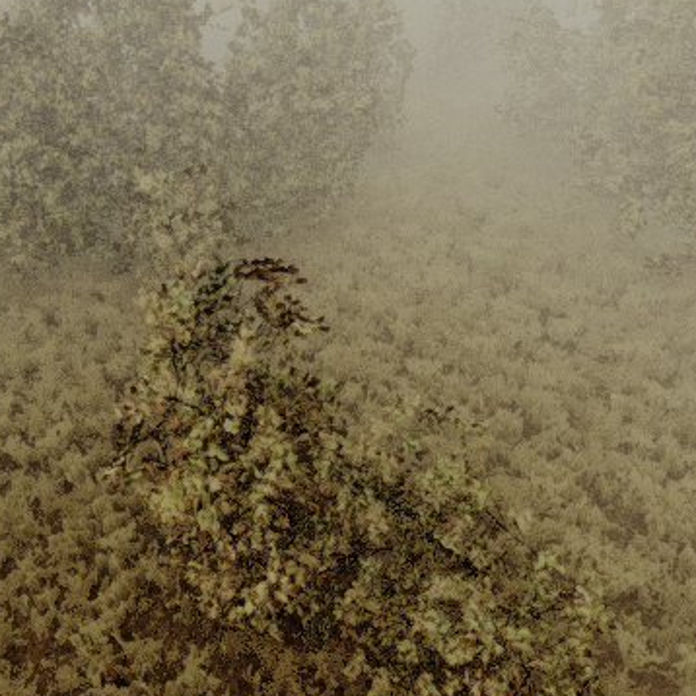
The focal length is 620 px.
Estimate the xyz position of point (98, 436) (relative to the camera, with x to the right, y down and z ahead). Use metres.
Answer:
(-3.96, 1.37, 9.49)

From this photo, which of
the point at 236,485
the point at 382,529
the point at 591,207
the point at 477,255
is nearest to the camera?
the point at 236,485

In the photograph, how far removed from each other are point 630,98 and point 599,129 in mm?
845

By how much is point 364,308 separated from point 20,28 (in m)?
7.76

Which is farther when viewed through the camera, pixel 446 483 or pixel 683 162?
pixel 683 162

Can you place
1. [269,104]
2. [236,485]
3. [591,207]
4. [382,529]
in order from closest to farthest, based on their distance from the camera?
[236,485] < [382,529] < [269,104] < [591,207]

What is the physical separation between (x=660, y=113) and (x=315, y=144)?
651 centimetres

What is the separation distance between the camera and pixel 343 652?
672 cm

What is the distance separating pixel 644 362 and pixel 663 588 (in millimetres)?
4220

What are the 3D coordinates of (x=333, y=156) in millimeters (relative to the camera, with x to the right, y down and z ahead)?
(-370, -4241, 13376)

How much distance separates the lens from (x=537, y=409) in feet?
32.8

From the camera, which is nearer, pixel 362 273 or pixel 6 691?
pixel 6 691

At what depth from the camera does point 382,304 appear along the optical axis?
12.0 metres

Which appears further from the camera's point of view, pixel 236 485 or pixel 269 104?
pixel 269 104

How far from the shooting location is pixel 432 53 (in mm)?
22883

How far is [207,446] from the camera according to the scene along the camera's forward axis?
4433 mm

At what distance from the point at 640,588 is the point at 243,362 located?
19.5 feet

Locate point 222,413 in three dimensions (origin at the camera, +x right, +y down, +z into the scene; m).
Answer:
(-1.03, 0.50, 4.98)

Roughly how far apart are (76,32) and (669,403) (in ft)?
37.3

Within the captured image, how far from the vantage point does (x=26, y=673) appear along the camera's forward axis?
643 cm

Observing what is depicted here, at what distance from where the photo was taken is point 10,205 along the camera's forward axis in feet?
33.0

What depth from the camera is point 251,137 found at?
11707 mm

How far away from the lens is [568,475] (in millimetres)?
8881
